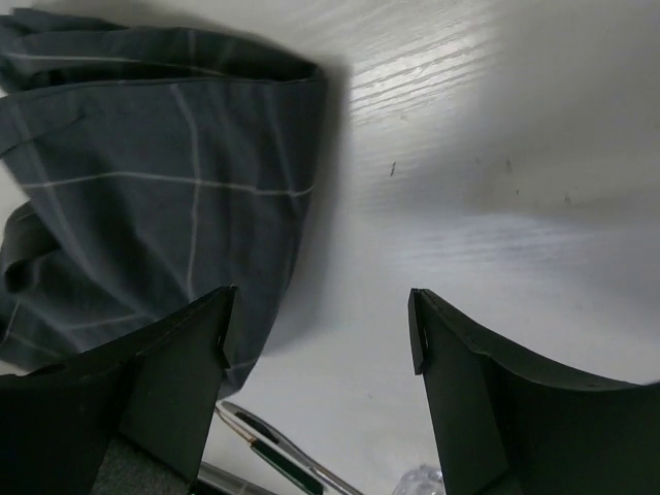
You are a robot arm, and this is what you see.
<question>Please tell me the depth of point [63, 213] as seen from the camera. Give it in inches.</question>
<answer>8.2 inches</answer>
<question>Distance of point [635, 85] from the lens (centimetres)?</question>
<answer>11.6 centimetres</answer>
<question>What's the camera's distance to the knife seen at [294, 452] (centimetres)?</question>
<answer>36.8 centimetres</answer>
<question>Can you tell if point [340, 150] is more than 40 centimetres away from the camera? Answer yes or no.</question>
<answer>No</answer>
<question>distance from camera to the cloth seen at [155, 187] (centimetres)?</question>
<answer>19.5 centimetres</answer>
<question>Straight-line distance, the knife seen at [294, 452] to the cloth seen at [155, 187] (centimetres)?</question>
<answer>28.2 centimetres</answer>
